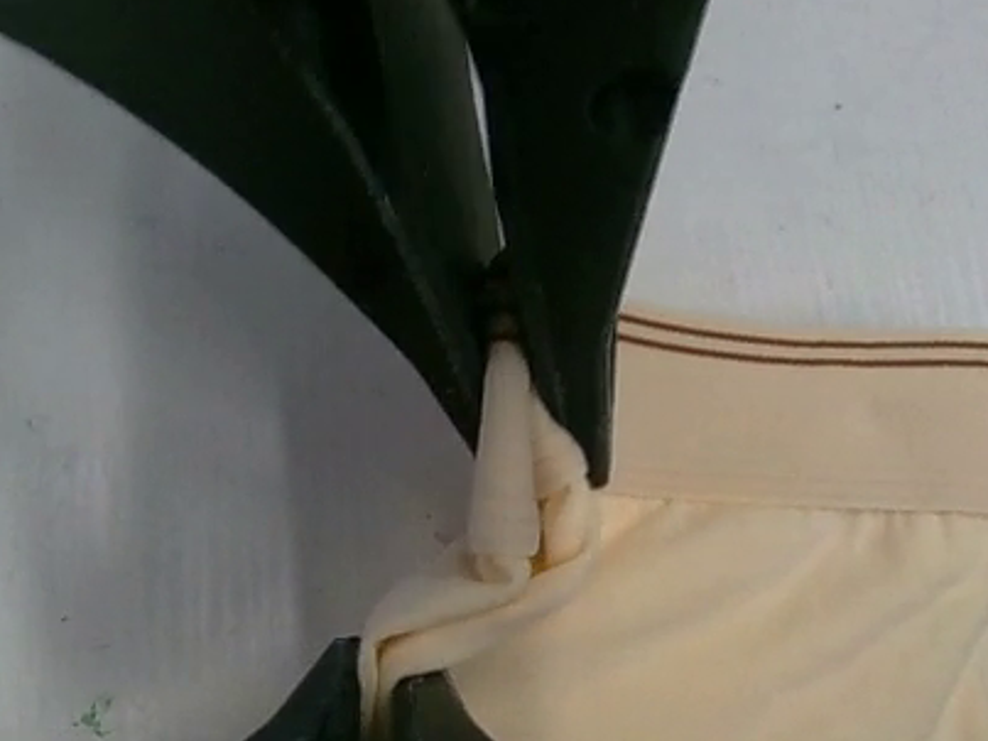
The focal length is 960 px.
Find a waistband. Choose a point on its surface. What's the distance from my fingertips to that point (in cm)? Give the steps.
Where the fingertips would meet: at (387, 657), depth ≈ 14.8 cm
Waistband: at (731, 410), depth ≈ 17.9 cm
Forward = object depth - fingertip depth = 17.9 - 14.8 = 3.1 cm
Right of the fingertips ≈ 6.3 cm
Down from the fingertips ≈ -4.1 cm
Distance = √(forward² + right² + down²) = √(3.1² + 6.3² + (-4.1)²) = 8.1 cm
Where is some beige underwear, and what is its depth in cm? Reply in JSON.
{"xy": [763, 644], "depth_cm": 17.5}
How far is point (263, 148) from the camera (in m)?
0.090
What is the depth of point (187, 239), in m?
0.189
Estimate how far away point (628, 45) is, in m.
0.077
